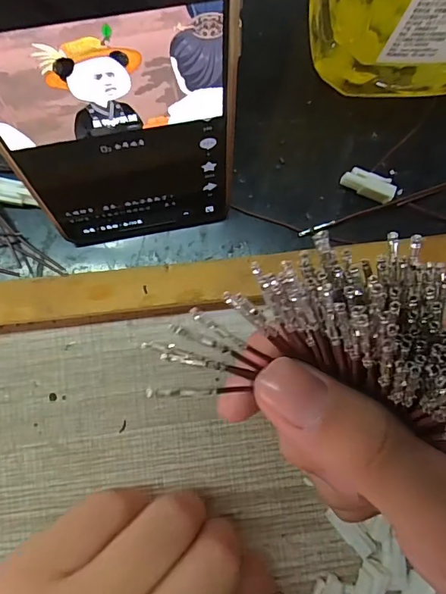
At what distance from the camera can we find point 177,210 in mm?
206

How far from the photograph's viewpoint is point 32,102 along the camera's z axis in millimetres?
128

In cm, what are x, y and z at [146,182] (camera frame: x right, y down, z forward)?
(-3.6, -5.5, 20.8)

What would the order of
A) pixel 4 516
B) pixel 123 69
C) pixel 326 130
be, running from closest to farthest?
pixel 123 69 < pixel 4 516 < pixel 326 130

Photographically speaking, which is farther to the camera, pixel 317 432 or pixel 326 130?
pixel 326 130

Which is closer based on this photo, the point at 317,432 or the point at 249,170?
the point at 317,432

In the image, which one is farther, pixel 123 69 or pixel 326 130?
pixel 326 130

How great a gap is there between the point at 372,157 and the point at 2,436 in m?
0.22

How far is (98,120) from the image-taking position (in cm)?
14.0

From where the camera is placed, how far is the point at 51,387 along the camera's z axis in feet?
0.66

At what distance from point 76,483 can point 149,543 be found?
6.9 cm

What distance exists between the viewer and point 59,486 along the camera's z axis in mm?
195

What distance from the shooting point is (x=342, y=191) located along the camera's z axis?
0.730ft

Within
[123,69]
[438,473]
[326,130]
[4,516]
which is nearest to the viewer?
[438,473]

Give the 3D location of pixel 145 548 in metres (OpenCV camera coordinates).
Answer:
(-0.025, 0.080, 0.139)

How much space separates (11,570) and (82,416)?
0.07 meters

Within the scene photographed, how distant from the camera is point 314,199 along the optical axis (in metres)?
0.22

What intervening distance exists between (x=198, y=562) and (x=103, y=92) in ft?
0.49

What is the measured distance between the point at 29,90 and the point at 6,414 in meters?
0.14

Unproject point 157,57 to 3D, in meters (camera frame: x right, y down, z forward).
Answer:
(-0.018, -0.067, 0.122)

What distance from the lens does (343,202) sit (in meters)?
0.22

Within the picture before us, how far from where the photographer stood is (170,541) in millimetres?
141
